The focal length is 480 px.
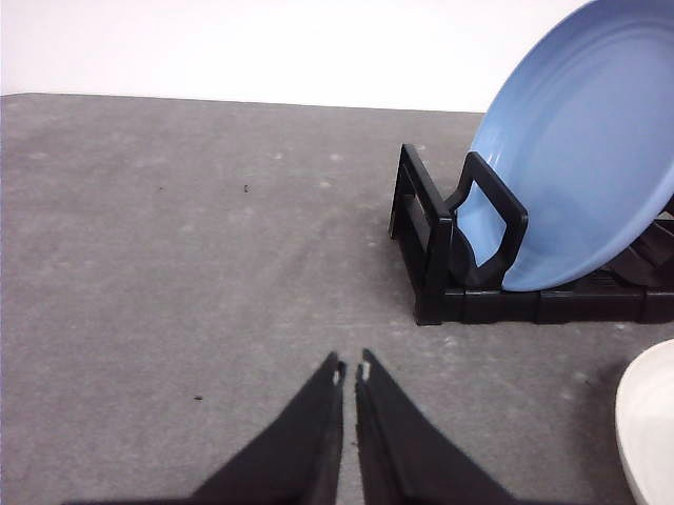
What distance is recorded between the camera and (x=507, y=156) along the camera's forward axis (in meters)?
0.393

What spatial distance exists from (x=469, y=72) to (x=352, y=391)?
0.680 meters

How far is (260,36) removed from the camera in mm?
649

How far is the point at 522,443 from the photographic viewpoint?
0.796ft

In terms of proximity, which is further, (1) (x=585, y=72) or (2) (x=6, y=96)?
(2) (x=6, y=96)

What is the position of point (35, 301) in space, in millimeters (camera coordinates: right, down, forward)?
(-200, 32, 305)

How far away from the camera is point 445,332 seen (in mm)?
308

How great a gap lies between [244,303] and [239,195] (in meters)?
0.161

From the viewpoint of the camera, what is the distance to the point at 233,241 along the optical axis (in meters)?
0.380

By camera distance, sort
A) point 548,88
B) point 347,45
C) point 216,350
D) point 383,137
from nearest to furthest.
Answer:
point 216,350 < point 548,88 < point 383,137 < point 347,45

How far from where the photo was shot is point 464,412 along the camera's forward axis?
0.256 m

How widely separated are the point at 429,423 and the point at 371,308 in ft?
0.768

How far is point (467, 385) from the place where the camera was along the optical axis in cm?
27.2

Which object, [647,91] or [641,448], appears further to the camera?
[647,91]

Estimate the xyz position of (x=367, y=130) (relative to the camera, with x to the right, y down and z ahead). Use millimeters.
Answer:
(21, -159, 629)

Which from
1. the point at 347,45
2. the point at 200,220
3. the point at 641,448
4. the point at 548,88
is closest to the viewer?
the point at 641,448

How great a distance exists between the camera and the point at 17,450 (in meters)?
0.219

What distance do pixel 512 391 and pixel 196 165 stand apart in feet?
1.241

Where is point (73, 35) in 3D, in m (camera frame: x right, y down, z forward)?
(-0.365, -0.285, 0.631)

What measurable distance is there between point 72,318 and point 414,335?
21.1 centimetres

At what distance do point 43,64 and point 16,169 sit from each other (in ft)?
0.894

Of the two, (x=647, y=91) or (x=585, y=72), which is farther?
(x=585, y=72)

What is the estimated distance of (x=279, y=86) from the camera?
2.257 ft
